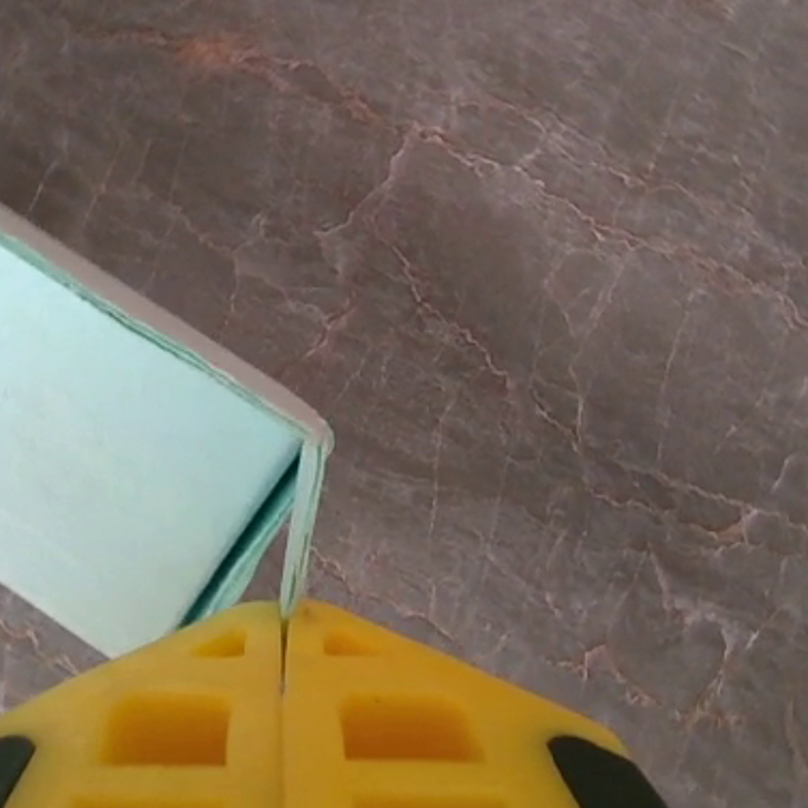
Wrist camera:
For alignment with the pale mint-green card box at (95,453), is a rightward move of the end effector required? Nope
